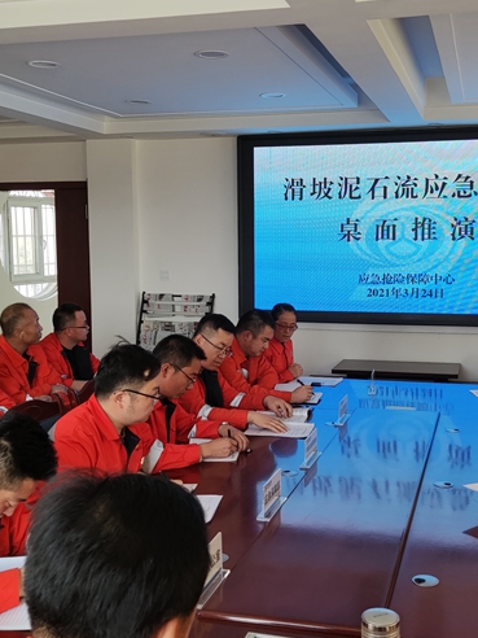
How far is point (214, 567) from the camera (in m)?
1.841
